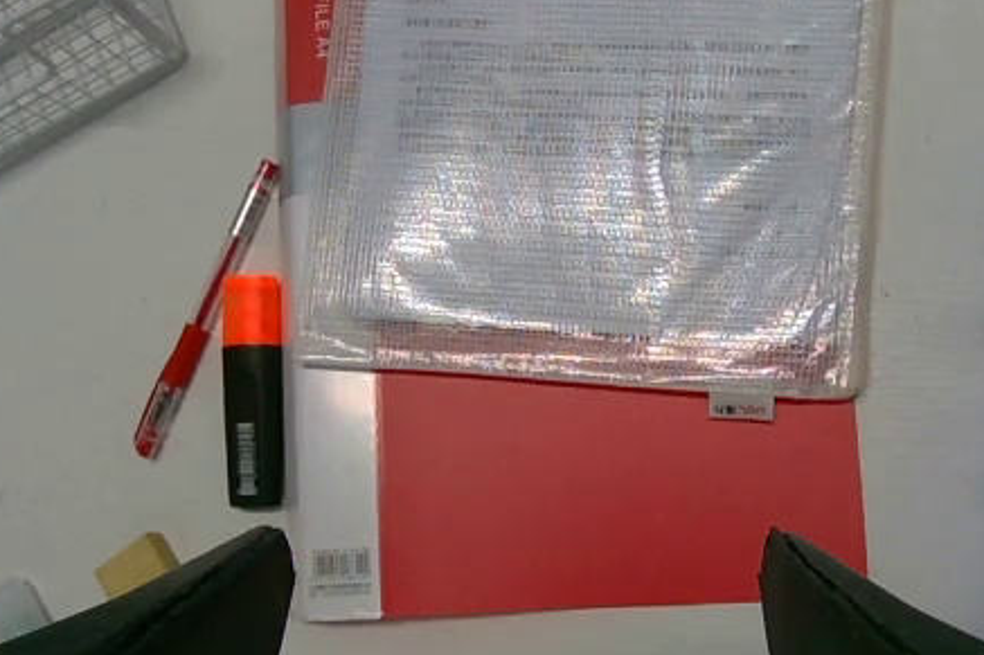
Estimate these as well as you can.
Estimate how far the red pen sits to the left or right of the gripper tips. Tell me briefly.
Answer:
Measured left/right from the fingertips, the red pen sits 17 centimetres left.
From this vantage point, how far off is the red pen? Tell me briefly.
Answer:
In this image, the depth of the red pen is roughly 41 centimetres.
